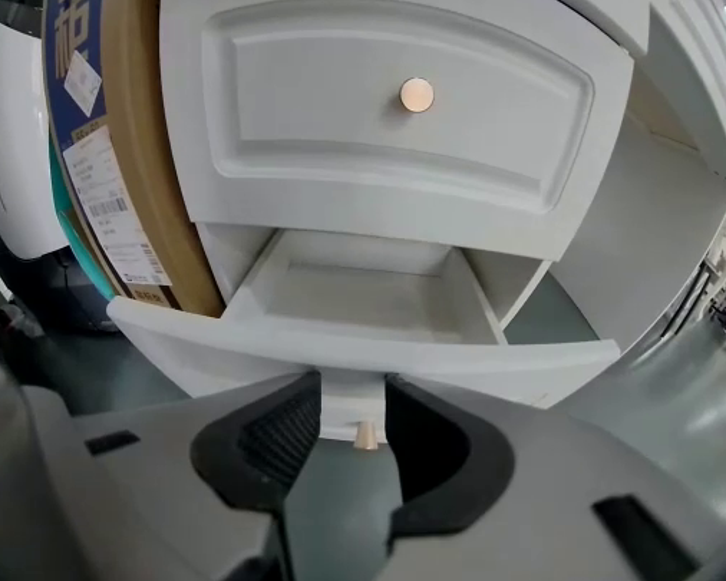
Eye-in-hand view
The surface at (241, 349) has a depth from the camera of 0.109 metres.
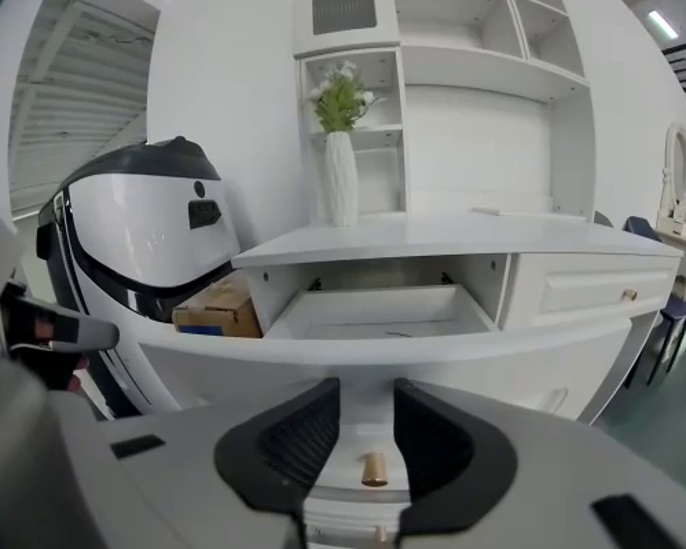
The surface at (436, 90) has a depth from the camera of 0.595 metres.
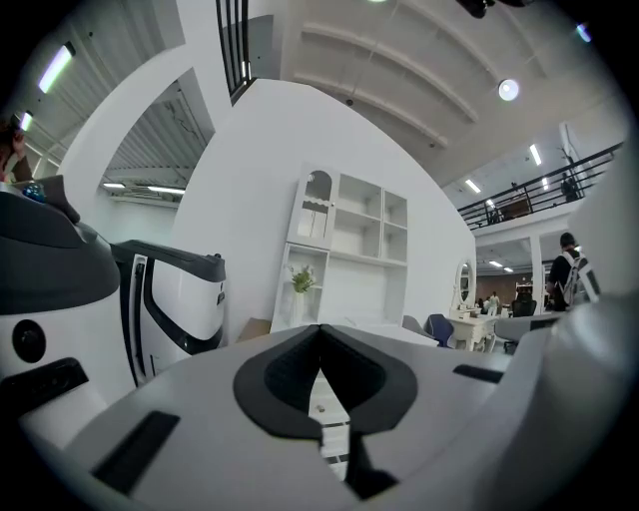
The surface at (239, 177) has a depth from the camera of 1.141 metres.
